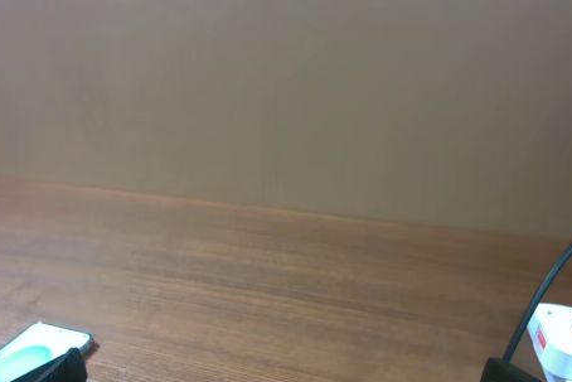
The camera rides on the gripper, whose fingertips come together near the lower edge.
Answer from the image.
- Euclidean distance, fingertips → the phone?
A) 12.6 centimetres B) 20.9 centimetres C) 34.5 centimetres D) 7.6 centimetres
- C
